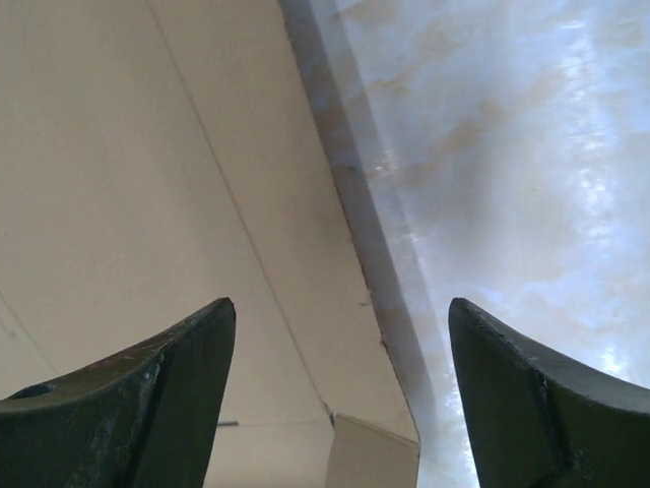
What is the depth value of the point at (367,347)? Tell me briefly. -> 8.5 inches or so.
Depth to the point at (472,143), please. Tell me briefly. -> That's 6.4 inches.
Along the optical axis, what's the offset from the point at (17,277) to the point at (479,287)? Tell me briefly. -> -3.3 inches, approximately.
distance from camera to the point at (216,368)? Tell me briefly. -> Somewhere near 5.2 inches.
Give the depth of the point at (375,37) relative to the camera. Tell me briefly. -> About 6.2 inches.
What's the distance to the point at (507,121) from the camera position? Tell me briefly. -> Approximately 6.1 inches.
